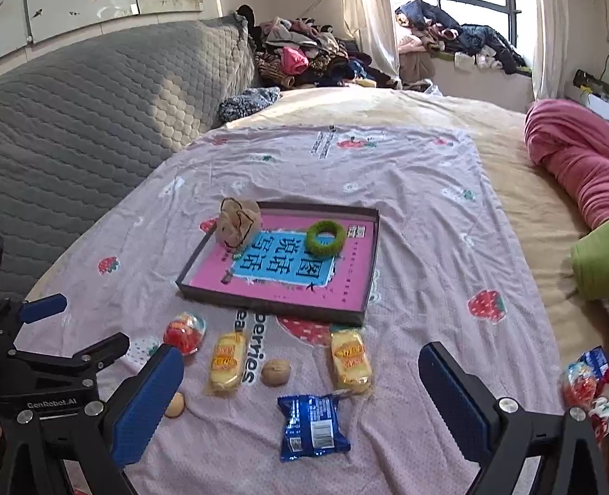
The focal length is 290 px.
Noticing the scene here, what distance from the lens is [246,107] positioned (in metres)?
1.245

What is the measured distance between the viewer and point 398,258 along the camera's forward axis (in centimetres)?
45.0

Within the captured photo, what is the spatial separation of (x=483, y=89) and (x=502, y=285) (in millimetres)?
2653

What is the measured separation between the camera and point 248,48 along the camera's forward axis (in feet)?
4.808

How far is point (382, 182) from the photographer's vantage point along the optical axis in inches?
23.94

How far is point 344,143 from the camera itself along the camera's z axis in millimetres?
804

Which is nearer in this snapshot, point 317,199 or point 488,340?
point 488,340

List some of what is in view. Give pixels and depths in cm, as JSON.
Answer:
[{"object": "blue packet", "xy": [313, 420], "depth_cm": 25.6}, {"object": "beige scrunchie", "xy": [238, 220], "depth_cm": 52.4}, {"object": "green scrunchie", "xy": [327, 237], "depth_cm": 50.8}, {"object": "red snack cup", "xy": [184, 332], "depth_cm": 33.9}, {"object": "dark-rimmed tray", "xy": [259, 301], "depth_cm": 39.4}]

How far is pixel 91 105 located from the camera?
0.641 m

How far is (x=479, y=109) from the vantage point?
1118 millimetres

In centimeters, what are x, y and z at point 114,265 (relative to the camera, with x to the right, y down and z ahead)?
(-40.8, 3.3, 51.8)

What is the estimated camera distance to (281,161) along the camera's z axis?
74.5cm

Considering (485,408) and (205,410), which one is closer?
(485,408)

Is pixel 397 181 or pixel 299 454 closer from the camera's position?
pixel 299 454

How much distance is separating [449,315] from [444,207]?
26.4cm

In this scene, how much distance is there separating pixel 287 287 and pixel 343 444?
0.818 feet

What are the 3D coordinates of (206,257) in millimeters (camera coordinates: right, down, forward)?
(-180, 17, 508)

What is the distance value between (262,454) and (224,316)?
217 mm
